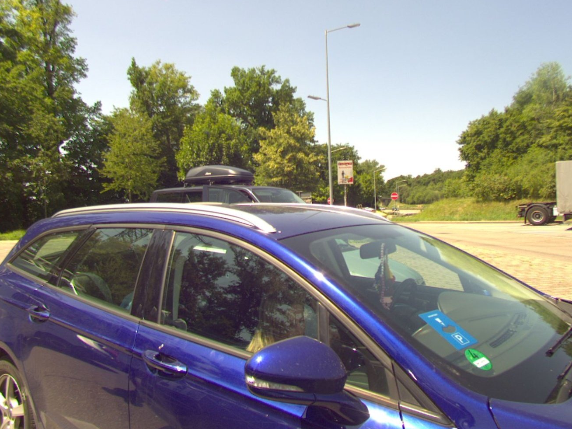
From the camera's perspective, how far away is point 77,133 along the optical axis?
127 feet

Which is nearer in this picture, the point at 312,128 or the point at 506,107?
the point at 312,128

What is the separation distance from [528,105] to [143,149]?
4177cm

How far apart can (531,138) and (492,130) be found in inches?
201

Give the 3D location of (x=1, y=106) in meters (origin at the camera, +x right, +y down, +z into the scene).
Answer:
(-17.42, -6.38, 25.63)

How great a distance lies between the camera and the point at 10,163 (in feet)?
79.8

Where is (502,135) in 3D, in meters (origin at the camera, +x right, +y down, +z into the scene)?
(22.09, -7.86, 45.68)

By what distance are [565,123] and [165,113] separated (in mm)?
38578

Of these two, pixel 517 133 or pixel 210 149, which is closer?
pixel 210 149

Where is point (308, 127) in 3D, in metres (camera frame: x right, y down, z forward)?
(1.26, -4.90, 25.20)

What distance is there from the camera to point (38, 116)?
29.6m

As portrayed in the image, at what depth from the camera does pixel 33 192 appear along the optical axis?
2786 cm

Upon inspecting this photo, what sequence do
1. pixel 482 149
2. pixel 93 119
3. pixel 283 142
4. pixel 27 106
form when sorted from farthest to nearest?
pixel 482 149 → pixel 93 119 → pixel 27 106 → pixel 283 142

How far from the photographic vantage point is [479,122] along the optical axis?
5089 centimetres

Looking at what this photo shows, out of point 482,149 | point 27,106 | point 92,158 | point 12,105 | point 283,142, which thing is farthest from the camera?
point 482,149

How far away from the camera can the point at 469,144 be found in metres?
50.4

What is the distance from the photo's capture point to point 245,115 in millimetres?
69209

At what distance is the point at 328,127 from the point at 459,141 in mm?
29643

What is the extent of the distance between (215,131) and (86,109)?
1614cm

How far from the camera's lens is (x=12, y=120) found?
26.4 m

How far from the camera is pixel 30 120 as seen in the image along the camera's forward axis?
27721 mm

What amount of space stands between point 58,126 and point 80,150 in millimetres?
7064
